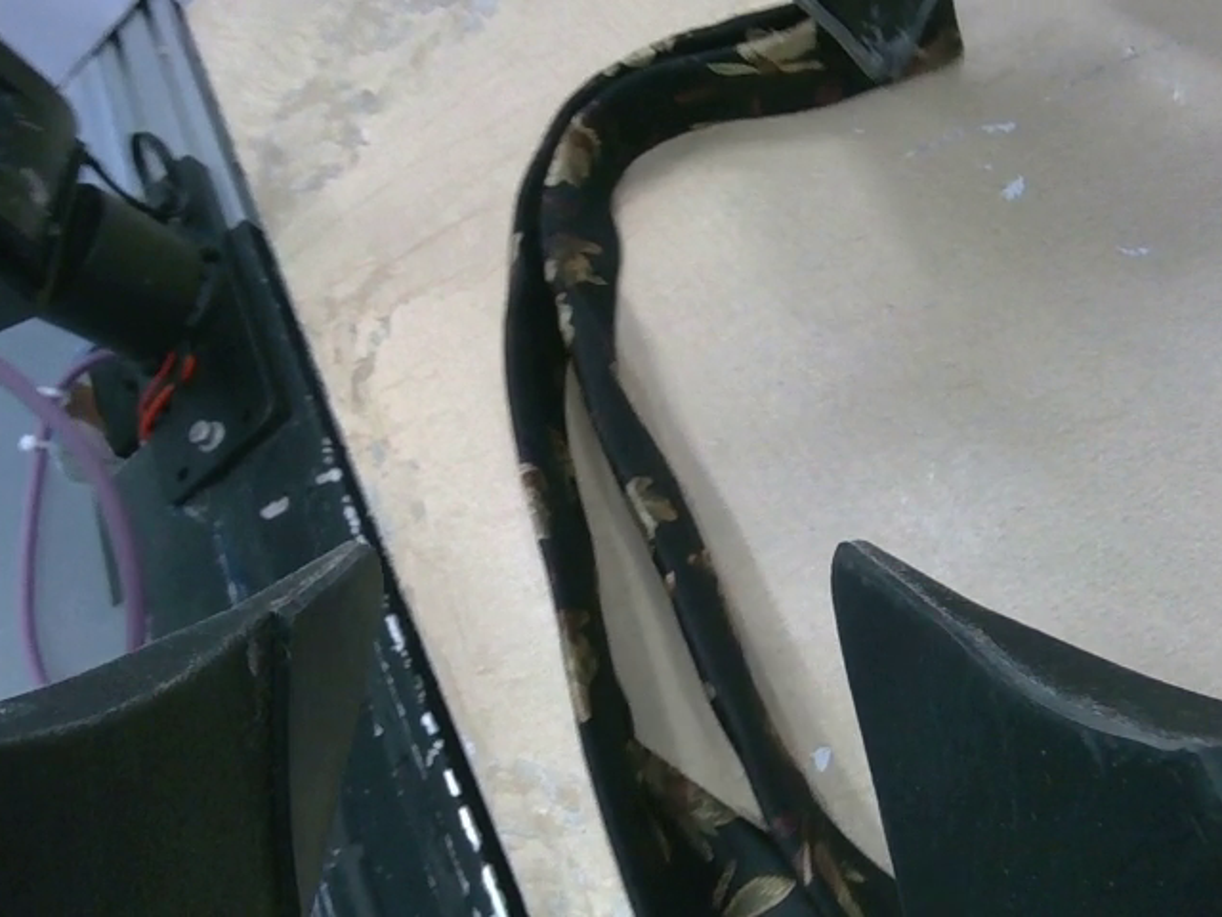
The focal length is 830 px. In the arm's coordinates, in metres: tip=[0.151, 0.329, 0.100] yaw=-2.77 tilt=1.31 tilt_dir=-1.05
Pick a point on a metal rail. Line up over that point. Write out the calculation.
Metal rail: pixel (287, 459)
Going straight down, the gripper lands at: (772, 639)
Gap right in the image ≈ -0.195 m
Gap up in the image ≈ 0.088 m
Image right, in the arm's axes = (cos(yaw), sin(yaw)) = (cos(-2.77), sin(-2.77)) = (-0.932, -0.363)
Image up, in the arm's axes = (-sin(yaw), cos(yaw)) = (0.363, -0.932)
Move = gap right × image right + gap up × image up = -0.195 × (-0.932, -0.363) + 0.088 × (0.363, -0.932) = (0.214, -0.011) m
Target = tip + move = (0.151, 0.329) + (0.214, -0.011) = (0.365, 0.318) m
Distance to move = √(0.214² + (-0.011)²) = 0.214 m
Lined up before the move (within 0.02 m)? 0.214 ≥ 0.02, so no
